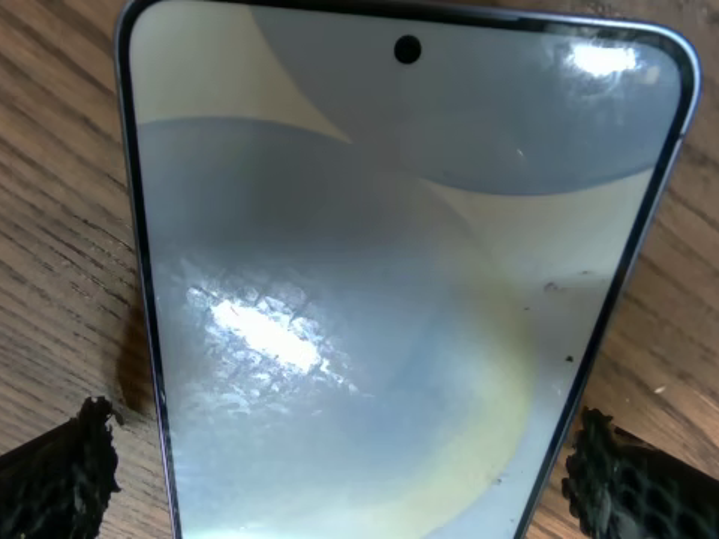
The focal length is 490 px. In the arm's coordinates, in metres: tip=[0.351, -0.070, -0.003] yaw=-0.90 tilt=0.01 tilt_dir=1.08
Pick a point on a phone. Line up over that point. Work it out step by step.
Phone: at (402, 156)
Going straight down, the gripper lands at: (343, 442)
Offset right in the image ≈ 0.008 m
Offset up in the image ≈ 0.056 m
Image right, in the arm's axes = (cos(yaw), sin(yaw)) = (cos(-0.90), sin(-0.90)) = (0.622, -0.783)
Image up, in the arm's axes = (-sin(yaw), cos(yaw)) = (0.783, 0.622)
Move = offset right × image right + offset up × image up = 0.008 × (0.622, -0.783) + 0.056 × (0.783, 0.622) = (0.049, 0.029) m
Target = tip + move = (0.351, -0.070) + (0.049, 0.029) = (0.400, -0.041) m
Distance to move = √(0.049² + 0.029²) = 0.057 m
Lined up already (within 0.02 m)? 0.057 ≥ 0.02, so no
